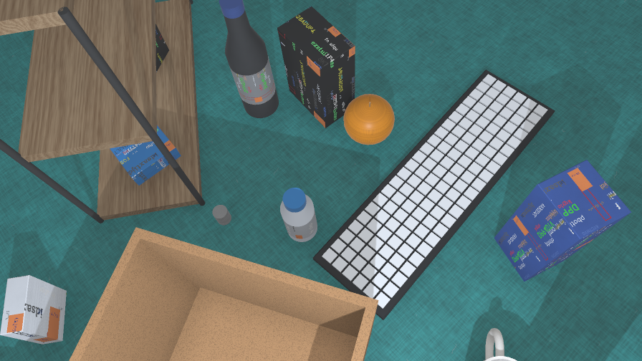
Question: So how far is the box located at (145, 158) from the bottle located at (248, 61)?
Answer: 8.8 inches

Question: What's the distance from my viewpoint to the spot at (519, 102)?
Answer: 30.7 inches

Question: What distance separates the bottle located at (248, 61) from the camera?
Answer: 27.1 inches

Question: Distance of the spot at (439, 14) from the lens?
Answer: 35.0 inches

